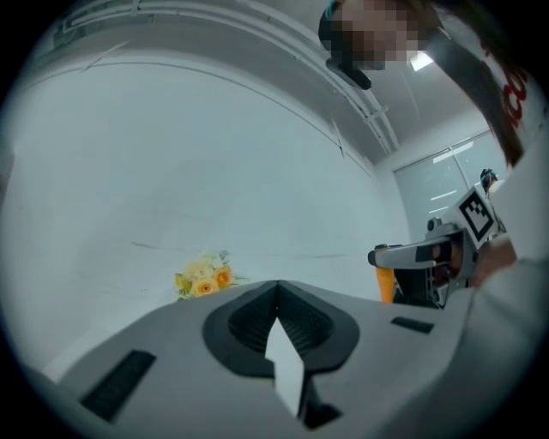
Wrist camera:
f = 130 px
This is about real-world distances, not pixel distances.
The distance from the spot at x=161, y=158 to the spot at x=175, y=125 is 17.1 centimetres.
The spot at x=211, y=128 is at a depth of 46.0 centimetres.
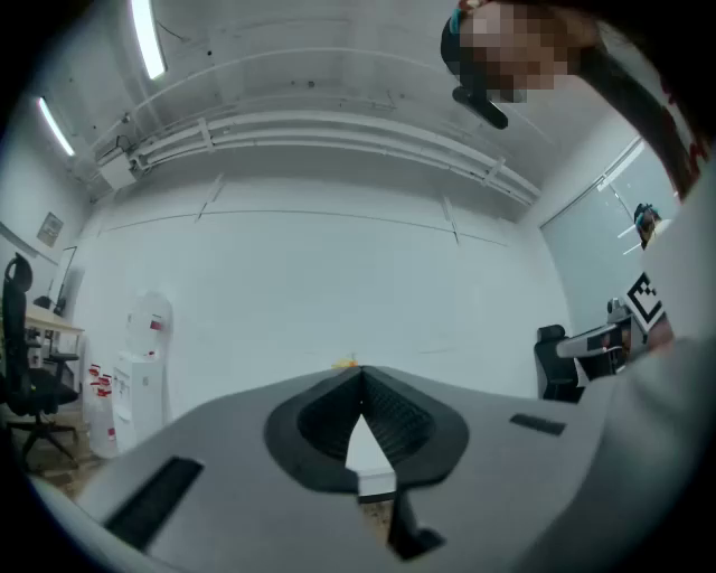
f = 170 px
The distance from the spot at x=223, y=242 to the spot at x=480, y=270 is 216.8 centimetres.
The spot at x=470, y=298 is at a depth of 121.1 centimetres.
